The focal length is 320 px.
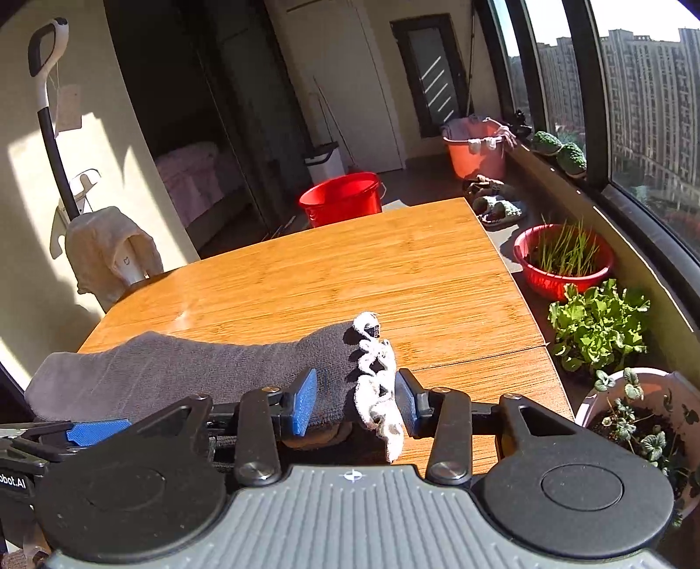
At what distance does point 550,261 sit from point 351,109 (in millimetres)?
1908

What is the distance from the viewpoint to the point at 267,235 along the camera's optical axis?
1846 millimetres

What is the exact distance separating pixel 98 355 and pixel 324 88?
95.31 inches

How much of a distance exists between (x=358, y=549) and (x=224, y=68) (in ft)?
6.289

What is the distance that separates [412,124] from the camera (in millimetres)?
2217

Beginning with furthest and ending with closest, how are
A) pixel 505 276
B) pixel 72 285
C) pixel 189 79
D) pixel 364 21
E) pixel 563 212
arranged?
1. pixel 364 21
2. pixel 189 79
3. pixel 563 212
4. pixel 72 285
5. pixel 505 276

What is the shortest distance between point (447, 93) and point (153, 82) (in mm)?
1978

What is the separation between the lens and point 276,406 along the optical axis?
94 mm

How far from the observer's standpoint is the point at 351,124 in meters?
2.232

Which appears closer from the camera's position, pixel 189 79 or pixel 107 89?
pixel 107 89

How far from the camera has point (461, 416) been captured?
0.079 m

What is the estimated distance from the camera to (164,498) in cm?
4.2

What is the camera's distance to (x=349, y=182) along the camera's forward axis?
1430mm

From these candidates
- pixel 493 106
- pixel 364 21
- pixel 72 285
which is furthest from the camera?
pixel 493 106

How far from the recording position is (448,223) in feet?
1.181

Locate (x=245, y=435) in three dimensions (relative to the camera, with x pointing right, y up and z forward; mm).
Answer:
(-25, -33, 69)

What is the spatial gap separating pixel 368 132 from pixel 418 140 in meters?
0.394

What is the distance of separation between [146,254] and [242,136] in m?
1.304

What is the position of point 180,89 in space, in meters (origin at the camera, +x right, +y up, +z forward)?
(-0.948, 1.133, 1.361)

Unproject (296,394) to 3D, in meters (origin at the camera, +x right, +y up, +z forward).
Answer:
(-0.018, -0.032, 0.101)

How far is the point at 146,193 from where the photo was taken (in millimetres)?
861

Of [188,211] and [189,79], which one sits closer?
[189,79]
